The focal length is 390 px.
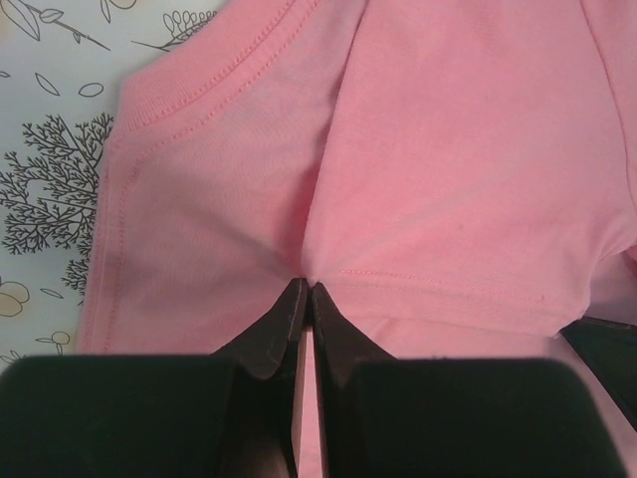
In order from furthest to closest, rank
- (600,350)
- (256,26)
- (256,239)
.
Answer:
(600,350)
(256,239)
(256,26)

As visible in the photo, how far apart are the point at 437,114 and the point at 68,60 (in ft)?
0.424

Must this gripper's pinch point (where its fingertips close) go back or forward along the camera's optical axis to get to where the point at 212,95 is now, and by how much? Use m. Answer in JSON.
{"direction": "back", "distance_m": 0.020}

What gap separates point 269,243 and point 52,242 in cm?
7.7

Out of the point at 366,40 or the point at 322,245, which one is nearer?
the point at 366,40

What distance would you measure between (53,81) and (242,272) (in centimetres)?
8.9

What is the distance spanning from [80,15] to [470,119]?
142 mm

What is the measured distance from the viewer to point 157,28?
121 mm

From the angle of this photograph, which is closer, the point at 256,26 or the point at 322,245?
the point at 256,26

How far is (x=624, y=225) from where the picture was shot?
0.663ft

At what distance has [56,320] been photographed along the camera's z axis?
0.481 ft

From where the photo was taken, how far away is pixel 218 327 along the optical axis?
15.9 cm

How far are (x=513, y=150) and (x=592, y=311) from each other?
118 mm

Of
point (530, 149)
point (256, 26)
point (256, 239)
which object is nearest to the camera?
point (256, 26)

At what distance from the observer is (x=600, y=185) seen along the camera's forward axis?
192mm

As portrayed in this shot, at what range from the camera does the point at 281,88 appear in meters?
0.134

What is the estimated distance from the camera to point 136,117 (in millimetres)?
126

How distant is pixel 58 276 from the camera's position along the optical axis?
0.462 feet

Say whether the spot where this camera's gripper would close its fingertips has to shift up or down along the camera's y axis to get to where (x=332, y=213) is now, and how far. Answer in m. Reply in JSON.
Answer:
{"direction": "up", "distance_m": 0.029}

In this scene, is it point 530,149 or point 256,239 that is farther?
point 530,149

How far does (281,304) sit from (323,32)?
0.092 metres

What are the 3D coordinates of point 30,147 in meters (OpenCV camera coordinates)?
(-0.090, -0.030, 0.124)

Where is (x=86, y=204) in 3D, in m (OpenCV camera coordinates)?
(-0.078, -0.013, 0.134)

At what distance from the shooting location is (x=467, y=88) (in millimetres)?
153

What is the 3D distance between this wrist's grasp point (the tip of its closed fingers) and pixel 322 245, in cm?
1.9

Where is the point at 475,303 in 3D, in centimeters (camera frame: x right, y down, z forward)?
(8.1, 3.0, 19.0)

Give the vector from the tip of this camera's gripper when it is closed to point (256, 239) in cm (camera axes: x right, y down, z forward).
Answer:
(-2.0, -1.9, 0.2)
